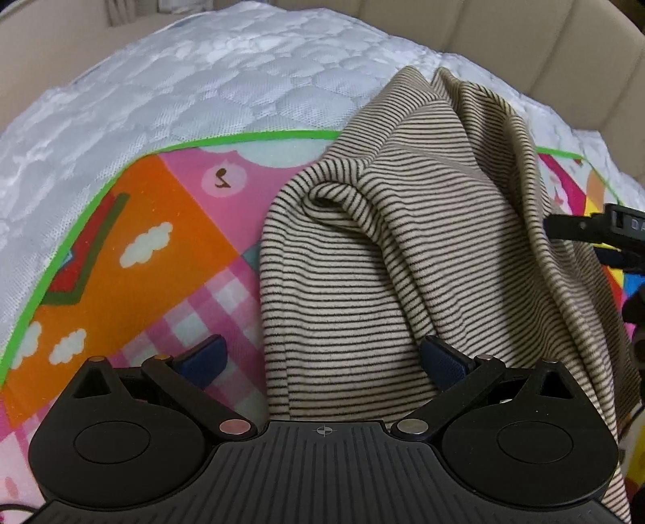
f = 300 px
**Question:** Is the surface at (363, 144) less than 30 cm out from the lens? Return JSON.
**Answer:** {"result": true}

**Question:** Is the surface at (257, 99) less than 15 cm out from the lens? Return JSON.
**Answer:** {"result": false}

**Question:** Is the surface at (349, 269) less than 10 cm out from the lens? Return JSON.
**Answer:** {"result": false}

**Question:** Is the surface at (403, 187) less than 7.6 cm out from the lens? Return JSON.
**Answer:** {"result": false}

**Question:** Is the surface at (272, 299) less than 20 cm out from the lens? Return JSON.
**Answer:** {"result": true}

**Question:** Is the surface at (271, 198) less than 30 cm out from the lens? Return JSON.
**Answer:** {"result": true}

